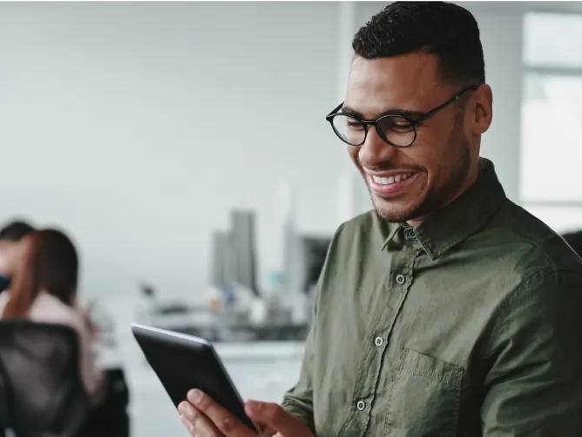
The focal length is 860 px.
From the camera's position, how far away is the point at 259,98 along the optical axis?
25.0 ft

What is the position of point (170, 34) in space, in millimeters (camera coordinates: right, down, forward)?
(-1051, -1601, 7473)

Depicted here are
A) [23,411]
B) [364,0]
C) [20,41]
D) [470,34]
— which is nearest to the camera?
[470,34]

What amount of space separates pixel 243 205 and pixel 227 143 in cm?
56

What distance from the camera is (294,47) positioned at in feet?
25.3

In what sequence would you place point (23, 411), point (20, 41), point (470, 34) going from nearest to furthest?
point (470, 34) < point (23, 411) < point (20, 41)

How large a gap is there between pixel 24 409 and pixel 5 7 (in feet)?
15.9

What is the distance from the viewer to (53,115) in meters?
7.33

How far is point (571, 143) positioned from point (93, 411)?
5074 mm

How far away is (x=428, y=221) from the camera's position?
1288 millimetres

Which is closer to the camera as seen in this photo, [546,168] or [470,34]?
[470,34]

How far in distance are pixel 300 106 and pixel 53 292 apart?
4.44m

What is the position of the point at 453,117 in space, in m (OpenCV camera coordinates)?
(0.23, -0.14, 1.20)

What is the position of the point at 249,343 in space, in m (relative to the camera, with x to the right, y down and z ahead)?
(-0.20, 0.61, 4.23)

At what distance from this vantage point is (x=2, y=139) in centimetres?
728

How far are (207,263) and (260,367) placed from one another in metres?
3.70

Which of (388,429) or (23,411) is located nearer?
(388,429)

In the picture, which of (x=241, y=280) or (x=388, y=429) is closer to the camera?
(x=388, y=429)

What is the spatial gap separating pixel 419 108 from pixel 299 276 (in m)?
3.44

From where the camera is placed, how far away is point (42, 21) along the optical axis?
735 cm

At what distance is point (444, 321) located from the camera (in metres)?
1.22

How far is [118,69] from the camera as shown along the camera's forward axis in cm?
739

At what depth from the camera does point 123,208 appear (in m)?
7.43
